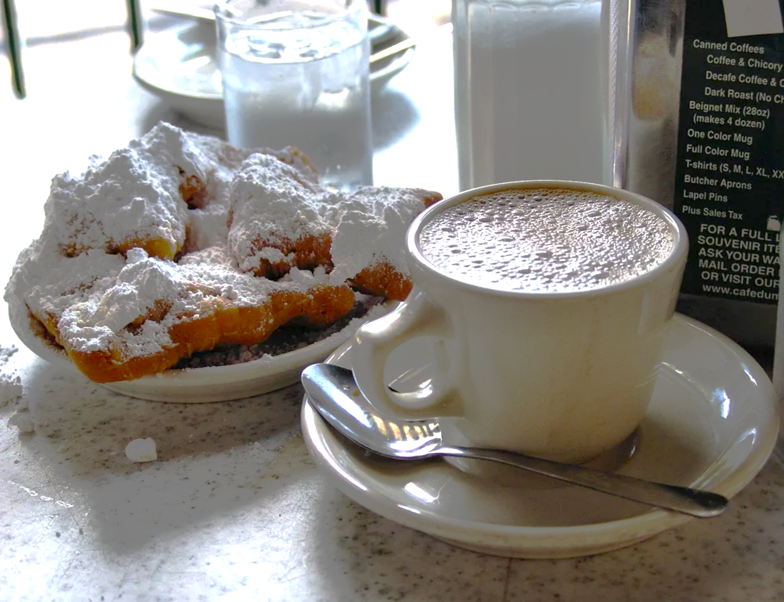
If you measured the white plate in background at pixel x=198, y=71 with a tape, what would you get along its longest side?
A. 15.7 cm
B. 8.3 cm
A. 15.7 cm
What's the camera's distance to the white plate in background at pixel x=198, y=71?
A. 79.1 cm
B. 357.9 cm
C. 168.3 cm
A. 79.1 cm
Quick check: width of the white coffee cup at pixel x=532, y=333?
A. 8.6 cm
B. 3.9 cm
A. 8.6 cm
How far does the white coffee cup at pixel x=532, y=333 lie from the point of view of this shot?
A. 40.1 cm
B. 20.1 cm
A. 40.1 cm
